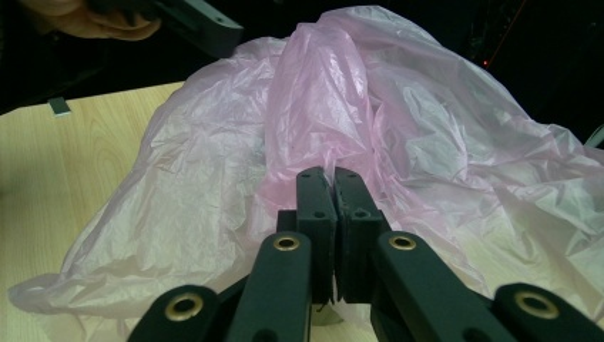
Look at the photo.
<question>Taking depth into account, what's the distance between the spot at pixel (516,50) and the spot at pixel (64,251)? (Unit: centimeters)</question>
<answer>195.4 centimeters</answer>
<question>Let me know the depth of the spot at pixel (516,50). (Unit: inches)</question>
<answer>61.3 inches</answer>
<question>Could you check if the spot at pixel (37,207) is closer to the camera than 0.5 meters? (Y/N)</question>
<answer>Y</answer>
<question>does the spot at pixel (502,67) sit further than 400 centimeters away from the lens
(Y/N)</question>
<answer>N</answer>
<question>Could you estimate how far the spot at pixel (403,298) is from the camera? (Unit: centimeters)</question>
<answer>5.8 centimeters</answer>
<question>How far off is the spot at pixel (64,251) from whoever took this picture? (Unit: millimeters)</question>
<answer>315 millimeters</answer>
